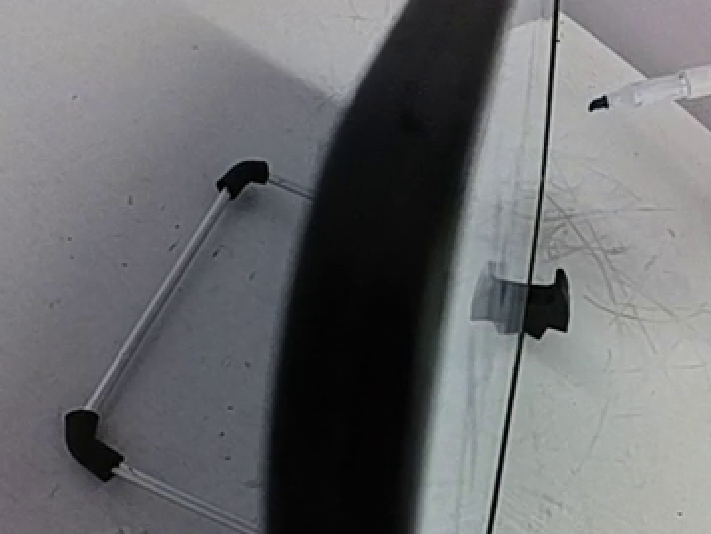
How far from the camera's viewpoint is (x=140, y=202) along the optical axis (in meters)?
0.284

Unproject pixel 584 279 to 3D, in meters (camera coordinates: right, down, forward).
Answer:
(0.129, 0.006, 0.369)

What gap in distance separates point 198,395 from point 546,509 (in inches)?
5.94

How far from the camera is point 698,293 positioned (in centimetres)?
41.0

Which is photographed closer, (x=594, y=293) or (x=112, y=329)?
(x=112, y=329)

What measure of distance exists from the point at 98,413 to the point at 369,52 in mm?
297

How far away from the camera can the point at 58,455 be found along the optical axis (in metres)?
0.206

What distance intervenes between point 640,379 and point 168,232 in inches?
9.82

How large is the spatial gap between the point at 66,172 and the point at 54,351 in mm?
89

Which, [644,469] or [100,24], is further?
[100,24]

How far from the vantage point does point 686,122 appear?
1.906 ft

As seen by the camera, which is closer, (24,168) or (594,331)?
(24,168)

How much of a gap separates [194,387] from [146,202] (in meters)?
0.090

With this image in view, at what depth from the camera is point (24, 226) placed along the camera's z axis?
0.254 m

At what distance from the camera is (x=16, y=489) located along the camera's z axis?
0.194 metres

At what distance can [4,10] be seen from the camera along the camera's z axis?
32.8 centimetres

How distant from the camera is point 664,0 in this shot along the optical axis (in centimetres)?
58.5

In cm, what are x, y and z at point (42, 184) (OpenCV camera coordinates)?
(-13.4, -3.7, 27.0)

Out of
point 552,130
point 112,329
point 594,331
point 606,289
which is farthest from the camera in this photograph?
point 552,130

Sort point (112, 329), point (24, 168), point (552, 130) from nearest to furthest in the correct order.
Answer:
1. point (112, 329)
2. point (24, 168)
3. point (552, 130)

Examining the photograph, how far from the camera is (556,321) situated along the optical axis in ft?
1.043

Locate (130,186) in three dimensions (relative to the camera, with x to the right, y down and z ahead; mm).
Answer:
(-99, -36, 287)

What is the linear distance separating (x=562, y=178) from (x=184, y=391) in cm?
28.9
